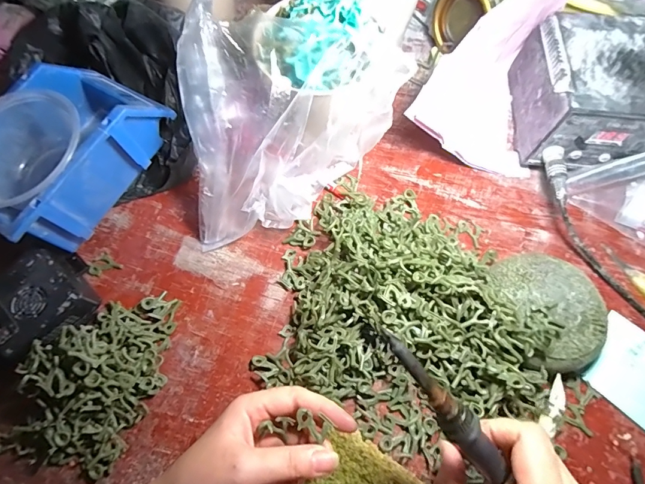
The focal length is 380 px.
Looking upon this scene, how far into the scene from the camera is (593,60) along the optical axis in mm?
394

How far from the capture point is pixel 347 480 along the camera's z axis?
0.29m

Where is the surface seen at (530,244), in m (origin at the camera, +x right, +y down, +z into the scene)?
(0.211, 0.003, 0.415)

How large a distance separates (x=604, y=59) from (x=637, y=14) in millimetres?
83

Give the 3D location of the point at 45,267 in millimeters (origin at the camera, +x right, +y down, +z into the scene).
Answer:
(-252, 23, 322)

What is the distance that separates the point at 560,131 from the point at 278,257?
0.30 meters

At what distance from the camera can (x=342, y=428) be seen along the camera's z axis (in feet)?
0.89

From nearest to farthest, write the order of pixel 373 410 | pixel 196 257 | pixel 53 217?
pixel 53 217
pixel 373 410
pixel 196 257

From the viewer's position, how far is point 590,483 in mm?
342

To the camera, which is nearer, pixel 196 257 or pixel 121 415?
pixel 121 415

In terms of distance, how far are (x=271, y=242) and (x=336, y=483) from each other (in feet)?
0.73

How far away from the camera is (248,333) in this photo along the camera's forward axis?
36.3 centimetres

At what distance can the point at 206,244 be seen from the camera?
38.8cm

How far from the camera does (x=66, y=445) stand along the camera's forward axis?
12.05 inches

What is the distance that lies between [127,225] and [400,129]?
0.33m

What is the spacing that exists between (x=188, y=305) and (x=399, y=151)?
0.29 metres

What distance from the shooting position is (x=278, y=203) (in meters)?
0.36

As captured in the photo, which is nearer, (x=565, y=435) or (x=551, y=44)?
(x=565, y=435)

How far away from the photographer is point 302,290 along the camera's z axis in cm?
37.6

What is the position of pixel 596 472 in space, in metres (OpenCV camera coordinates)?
(0.227, 0.193, 0.345)

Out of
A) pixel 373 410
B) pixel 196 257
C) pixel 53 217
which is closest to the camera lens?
pixel 53 217

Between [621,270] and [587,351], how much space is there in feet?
0.39

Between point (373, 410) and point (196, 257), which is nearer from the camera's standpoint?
point (373, 410)
